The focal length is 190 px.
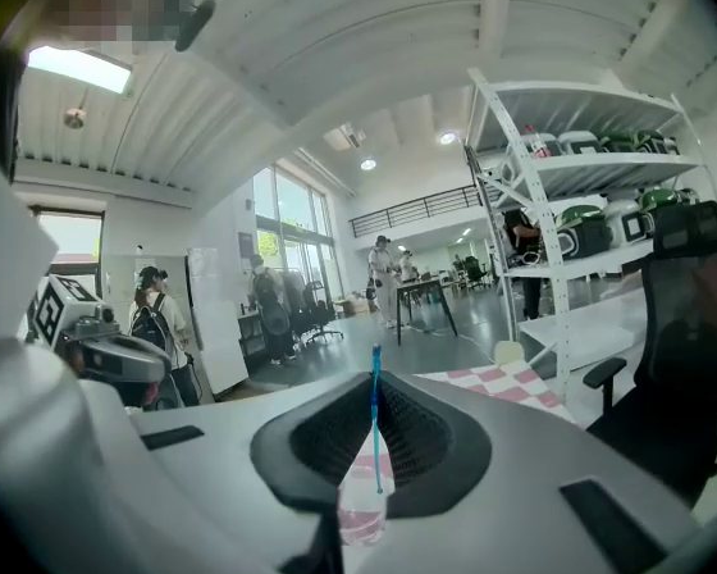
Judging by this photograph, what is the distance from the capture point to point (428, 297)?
16.097 ft

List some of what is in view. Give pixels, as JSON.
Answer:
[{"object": "thin teal star stick", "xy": [374, 419]}, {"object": "cup", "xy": [359, 505]}]

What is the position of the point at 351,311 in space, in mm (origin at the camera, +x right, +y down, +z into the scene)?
(-220, 764, 5877)

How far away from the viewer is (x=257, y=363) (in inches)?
112.57

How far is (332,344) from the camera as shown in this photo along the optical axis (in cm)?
329.6

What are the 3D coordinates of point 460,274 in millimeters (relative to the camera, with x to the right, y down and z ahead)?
(3077, -354, 5367)

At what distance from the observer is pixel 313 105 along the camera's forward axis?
4.492ft

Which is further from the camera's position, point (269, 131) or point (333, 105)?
point (269, 131)

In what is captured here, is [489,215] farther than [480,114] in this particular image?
Yes

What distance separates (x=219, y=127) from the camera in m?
1.374

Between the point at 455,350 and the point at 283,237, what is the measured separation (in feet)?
14.181

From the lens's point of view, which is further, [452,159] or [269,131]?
[452,159]

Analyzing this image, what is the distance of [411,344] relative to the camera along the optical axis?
240.6 centimetres

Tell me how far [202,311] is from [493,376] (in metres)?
2.659

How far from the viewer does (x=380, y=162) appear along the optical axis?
574.7 centimetres

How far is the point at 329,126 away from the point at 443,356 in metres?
2.519

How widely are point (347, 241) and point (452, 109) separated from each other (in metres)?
5.317

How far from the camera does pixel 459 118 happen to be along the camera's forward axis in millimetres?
4348
